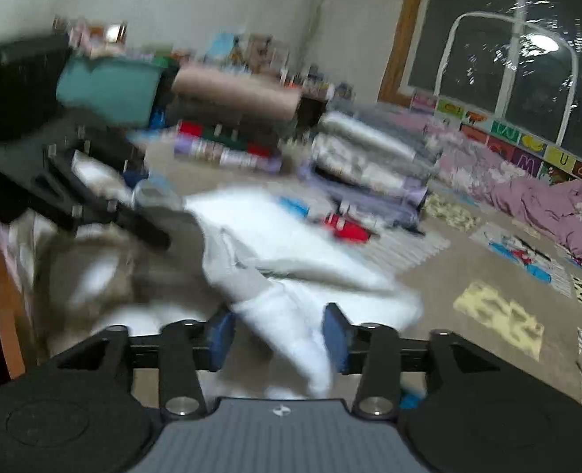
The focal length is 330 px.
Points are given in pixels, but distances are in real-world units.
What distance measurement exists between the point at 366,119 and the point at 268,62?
63.39 inches

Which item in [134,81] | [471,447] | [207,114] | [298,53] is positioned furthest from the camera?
[298,53]

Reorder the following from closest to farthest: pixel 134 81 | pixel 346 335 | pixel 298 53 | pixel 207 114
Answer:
pixel 346 335
pixel 207 114
pixel 134 81
pixel 298 53

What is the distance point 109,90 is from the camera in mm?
1071

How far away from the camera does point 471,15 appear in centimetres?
140.9

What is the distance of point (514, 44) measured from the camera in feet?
4.233

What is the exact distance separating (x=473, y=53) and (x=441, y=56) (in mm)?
212

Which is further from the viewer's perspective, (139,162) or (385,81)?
(385,81)

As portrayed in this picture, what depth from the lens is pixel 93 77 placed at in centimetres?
99.5

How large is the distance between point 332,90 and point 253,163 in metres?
1.458

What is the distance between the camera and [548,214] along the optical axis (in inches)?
44.08

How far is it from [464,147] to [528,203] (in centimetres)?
45.7

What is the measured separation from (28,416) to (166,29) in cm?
195.6

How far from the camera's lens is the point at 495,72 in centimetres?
142.0

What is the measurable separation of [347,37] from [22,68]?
233.7 centimetres

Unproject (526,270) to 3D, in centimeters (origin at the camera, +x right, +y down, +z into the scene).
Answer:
(52.6, 7.6, 59.6)

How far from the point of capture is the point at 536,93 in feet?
4.198

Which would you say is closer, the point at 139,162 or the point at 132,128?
the point at 139,162

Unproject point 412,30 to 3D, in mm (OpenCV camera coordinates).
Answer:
(790, -1307, 1702)

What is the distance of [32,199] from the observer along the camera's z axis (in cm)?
15.1

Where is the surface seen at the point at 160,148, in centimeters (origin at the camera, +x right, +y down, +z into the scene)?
(-28.4, -19.3, 66.5)

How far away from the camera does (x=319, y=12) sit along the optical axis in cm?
207.7

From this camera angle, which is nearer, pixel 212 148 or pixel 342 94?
pixel 212 148
